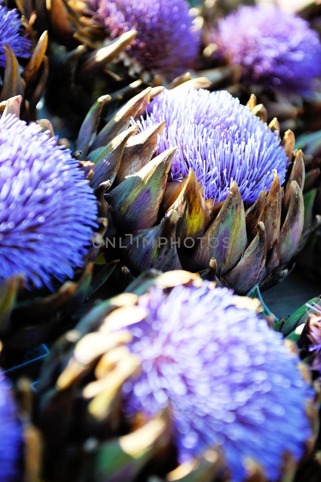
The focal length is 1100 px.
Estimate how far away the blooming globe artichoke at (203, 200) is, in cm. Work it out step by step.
Endpoints: (90, 184), (304, 184)
Real span ≈ 11.0 cm
Apparent span = 304 - 90 = 214 px
Depth = focal length · real span / apparent span = 1100 · 11.0 / 214 = 56.5 cm
